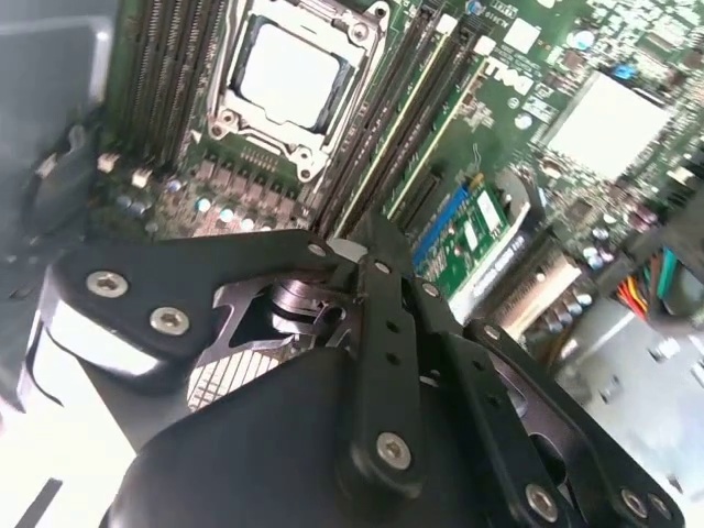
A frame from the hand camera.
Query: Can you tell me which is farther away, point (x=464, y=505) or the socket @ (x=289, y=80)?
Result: the socket @ (x=289, y=80)
